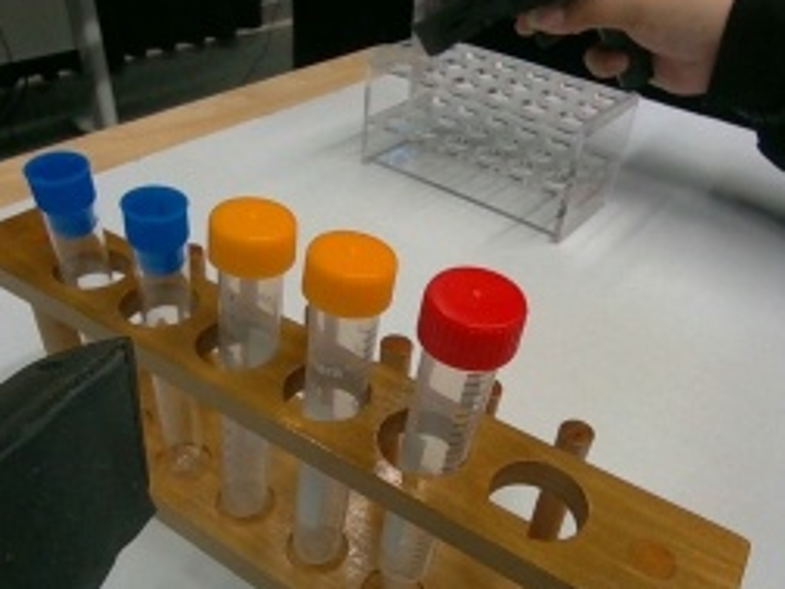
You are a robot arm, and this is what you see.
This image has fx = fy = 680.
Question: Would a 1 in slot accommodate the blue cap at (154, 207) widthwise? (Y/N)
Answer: Y

